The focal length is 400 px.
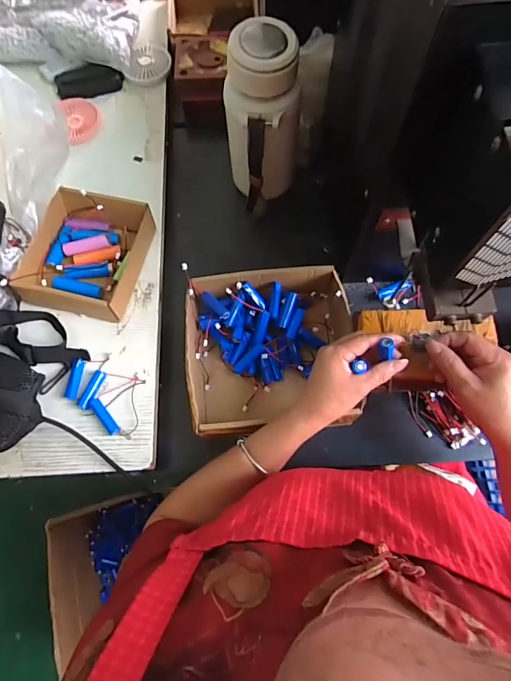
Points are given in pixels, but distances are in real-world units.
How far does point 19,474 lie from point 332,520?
0.377 metres

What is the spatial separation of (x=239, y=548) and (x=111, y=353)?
32.4 cm

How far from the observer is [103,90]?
68.8 cm

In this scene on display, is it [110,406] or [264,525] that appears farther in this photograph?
[110,406]

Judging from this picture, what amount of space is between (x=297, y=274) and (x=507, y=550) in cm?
37.0

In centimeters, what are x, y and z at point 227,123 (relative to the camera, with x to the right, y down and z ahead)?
(-3.8, -29.9, 54.4)

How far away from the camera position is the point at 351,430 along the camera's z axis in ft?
1.671

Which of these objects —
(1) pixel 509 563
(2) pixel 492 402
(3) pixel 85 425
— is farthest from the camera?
(3) pixel 85 425

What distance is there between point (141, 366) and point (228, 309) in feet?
0.447

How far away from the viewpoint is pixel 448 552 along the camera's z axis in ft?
0.860

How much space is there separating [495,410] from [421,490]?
0.374 feet

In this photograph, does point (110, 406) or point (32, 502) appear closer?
point (110, 406)

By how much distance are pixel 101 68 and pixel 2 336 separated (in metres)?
0.496

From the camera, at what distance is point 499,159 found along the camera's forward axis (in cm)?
24.3

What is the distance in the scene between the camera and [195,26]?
786mm

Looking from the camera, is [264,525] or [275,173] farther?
[275,173]

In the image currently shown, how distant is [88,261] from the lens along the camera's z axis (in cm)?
55.0

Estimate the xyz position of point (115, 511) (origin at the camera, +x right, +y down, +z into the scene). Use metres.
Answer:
(-0.395, 0.482, 1.117)

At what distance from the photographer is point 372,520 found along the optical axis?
300 millimetres

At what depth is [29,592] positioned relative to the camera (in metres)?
1.155

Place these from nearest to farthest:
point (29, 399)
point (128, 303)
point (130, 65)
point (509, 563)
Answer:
point (509, 563)
point (29, 399)
point (128, 303)
point (130, 65)

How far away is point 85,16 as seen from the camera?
66.2cm

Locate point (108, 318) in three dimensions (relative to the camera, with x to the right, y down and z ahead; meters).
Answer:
(-0.202, -0.030, 0.543)
